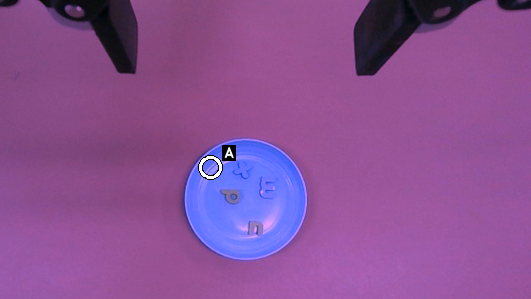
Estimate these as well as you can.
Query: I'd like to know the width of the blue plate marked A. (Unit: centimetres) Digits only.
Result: 20.0
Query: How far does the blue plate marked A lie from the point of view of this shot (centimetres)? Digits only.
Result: 62.7
